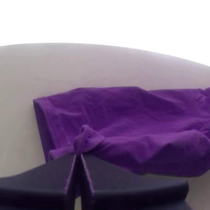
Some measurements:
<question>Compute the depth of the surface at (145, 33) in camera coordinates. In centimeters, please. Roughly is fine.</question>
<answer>Roughly 66 centimetres</answer>
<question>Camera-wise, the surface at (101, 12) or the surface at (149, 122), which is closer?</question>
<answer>The surface at (149, 122)</answer>
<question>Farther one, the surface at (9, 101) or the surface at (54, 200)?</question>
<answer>The surface at (9, 101)</answer>
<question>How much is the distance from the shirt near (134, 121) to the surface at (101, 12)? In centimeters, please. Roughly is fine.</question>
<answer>Roughly 48 centimetres</answer>
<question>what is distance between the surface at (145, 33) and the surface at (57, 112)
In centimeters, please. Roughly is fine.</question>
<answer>Roughly 60 centimetres</answer>
